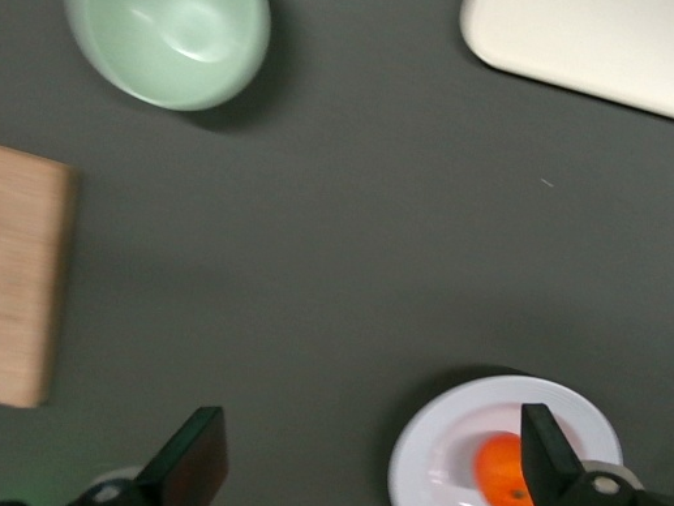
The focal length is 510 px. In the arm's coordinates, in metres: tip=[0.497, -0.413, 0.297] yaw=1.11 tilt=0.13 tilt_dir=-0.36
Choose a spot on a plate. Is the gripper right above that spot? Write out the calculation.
Plate: pixel (438, 505)
Spot straight below the gripper: (390, 245)
Offset right in the picture ≈ 0.040 m
Offset up in the picture ≈ -0.260 m
Picture right, in the arm's axes = (cos(yaw), sin(yaw)) = (cos(1.11), sin(1.11)) = (0.445, 0.896)
Picture up, in the arm's axes = (-sin(yaw), cos(yaw)) = (-0.896, 0.445)
Move = offset right × picture right + offset up × picture up = 0.040 × (0.445, 0.896) + (-0.260) × (-0.896, 0.445) = (0.251, -0.080) m
Target = tip + move = (0.497, -0.413) + (0.251, -0.080) = (0.748, -0.493) m
Length of the move = √(0.251² + (-0.080)²) = 0.263 m
Lined up (within 0.02 m)? 0.263 ≥ 0.02, so no
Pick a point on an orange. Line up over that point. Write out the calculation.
Orange: pixel (497, 463)
Spot straight below the gripper: (390, 245)
Offset right in the picture ≈ 0.093 m
Offset up in the picture ≈ -0.202 m
Picture right, in the arm's axes = (cos(yaw), sin(yaw)) = (cos(1.11), sin(1.11)) = (0.445, 0.896)
Picture up, in the arm's axes = (-sin(yaw), cos(yaw)) = (-0.896, 0.445)
Move = offset right × picture right + offset up × picture up = 0.093 × (0.445, 0.896) + (-0.202) × (-0.896, 0.445) = (0.222, -0.007) m
Target = tip + move = (0.497, -0.413) + (0.222, -0.007) = (0.719, -0.420) m
Length of the move = √(0.222² + (-0.007)²) = 0.222 m
Already lined up (within 0.02 m)? 0.222 ≥ 0.02, so no
